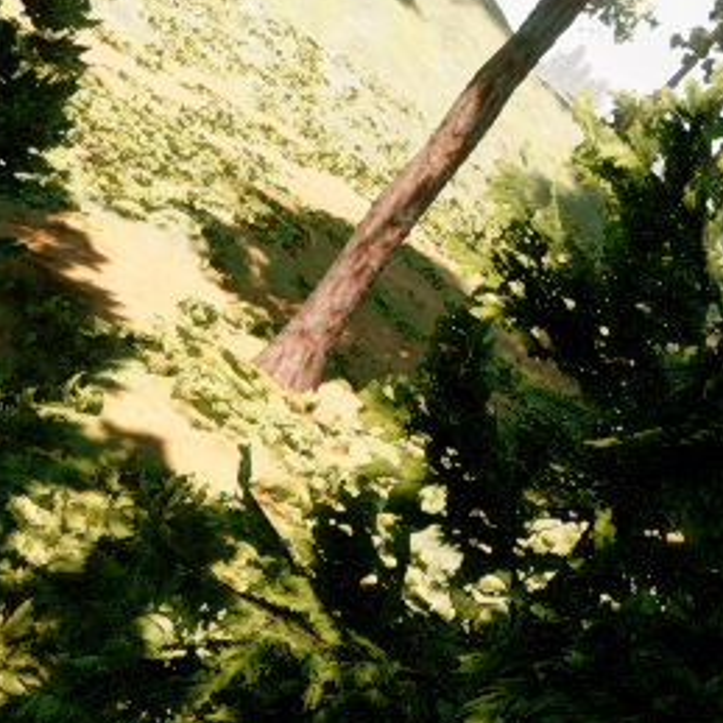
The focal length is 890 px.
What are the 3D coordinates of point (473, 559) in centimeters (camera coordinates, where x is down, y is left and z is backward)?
(99, -58, -439)

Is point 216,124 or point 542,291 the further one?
point 216,124

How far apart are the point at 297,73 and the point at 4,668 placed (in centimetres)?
3263

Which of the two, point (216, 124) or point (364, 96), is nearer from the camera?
point (216, 124)

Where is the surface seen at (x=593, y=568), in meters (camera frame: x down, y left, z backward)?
(0.78, -0.88, -3.23)

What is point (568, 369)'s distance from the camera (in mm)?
4040

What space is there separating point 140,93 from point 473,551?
72.5ft

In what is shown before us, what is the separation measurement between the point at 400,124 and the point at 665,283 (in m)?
35.1

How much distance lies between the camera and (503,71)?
11.4m

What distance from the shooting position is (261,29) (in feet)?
121

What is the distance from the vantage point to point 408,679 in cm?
407

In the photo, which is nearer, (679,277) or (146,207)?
(679,277)

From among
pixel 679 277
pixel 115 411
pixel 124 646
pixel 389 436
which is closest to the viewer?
pixel 679 277

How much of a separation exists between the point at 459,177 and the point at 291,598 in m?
34.3

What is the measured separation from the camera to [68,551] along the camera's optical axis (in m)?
7.51

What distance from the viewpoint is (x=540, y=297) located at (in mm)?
4209

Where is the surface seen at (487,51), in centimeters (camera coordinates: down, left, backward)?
(-1722, -735, -5024)

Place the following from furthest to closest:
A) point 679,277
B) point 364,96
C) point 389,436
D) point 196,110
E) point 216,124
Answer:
point 364,96 > point 196,110 > point 216,124 > point 389,436 > point 679,277

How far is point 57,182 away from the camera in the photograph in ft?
49.5

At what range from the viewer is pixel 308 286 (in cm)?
1652

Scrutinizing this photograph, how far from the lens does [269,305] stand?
15.3 metres

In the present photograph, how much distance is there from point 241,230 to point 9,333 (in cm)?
617

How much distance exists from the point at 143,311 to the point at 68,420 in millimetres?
3666
